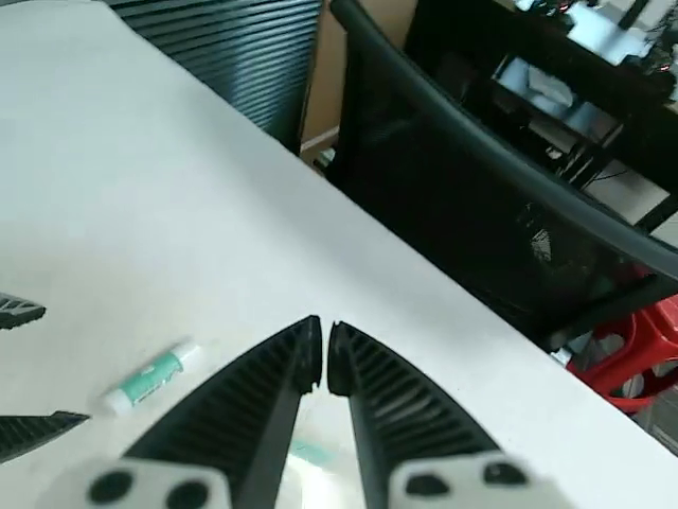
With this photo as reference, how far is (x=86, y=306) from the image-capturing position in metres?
0.413

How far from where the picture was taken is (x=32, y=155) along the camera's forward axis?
482mm

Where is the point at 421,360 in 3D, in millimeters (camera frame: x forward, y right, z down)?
(497, 75, 109)

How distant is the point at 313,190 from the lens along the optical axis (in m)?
0.584

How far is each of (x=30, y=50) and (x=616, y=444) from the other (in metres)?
0.811

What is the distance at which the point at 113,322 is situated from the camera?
1.354 ft

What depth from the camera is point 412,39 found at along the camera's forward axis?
1375 millimetres

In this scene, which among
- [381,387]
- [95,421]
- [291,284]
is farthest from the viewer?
[291,284]

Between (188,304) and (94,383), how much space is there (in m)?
0.100

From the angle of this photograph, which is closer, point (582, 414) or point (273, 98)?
point (582, 414)

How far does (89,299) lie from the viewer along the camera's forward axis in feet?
1.370

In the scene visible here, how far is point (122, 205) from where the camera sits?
48.4 centimetres

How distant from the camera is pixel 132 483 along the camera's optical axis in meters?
0.073

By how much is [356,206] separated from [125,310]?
28.8cm

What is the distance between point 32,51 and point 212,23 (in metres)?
0.468

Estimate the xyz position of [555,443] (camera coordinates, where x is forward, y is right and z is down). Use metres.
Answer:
(0.494, 0.213, 0.194)

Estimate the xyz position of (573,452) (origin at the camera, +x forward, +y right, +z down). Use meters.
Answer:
(0.495, 0.232, 0.204)

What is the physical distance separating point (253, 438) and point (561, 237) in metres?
0.479

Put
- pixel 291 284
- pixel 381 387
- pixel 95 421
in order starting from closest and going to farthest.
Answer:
pixel 381 387
pixel 95 421
pixel 291 284

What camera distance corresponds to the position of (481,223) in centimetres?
57.5

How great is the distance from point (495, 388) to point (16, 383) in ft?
1.429

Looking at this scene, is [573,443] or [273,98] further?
[273,98]
